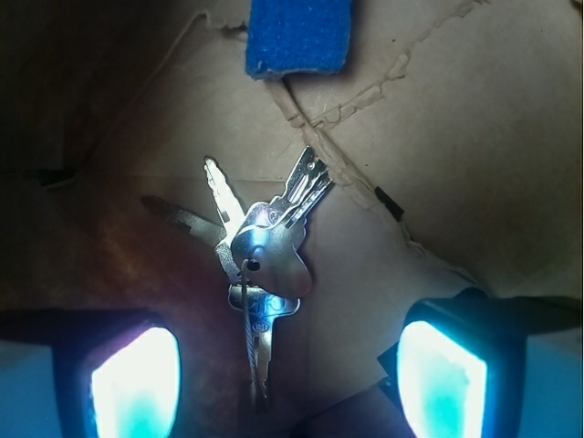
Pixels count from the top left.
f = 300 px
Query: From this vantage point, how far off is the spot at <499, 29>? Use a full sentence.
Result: In this image, the depth of the spot at <499, 29> is roughly 9.1cm.
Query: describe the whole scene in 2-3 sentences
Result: A bunch of silver keys on a wire loop lies on a tan surface with ragged, peeling lines across it. A blue block with a fuzzy-looking face sits at the top edge, and the left side of the view is in shadow. Two gripper fingers with glowing bluish-white faces come in from the bottom corners.
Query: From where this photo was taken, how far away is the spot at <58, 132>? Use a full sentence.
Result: Relative to the camera, the spot at <58, 132> sits at a depth of 10.9cm.
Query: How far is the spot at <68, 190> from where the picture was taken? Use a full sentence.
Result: Measured from the camera, the spot at <68, 190> is 12.8cm away.
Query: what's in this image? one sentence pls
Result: A wrist-camera view of a bunch of silver keys on a worn tan surface, with a blue block near the top edge and two brightly lit gripper fingers at the bottom.
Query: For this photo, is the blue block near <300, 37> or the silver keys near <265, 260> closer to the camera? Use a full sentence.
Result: Measured from the camera, the closer of the blue block near <300, 37> and the silver keys near <265, 260> is the blue block.
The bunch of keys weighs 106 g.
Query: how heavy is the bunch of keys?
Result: 106 g
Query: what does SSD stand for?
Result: Solid-state drive
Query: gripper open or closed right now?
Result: The gripper is open.
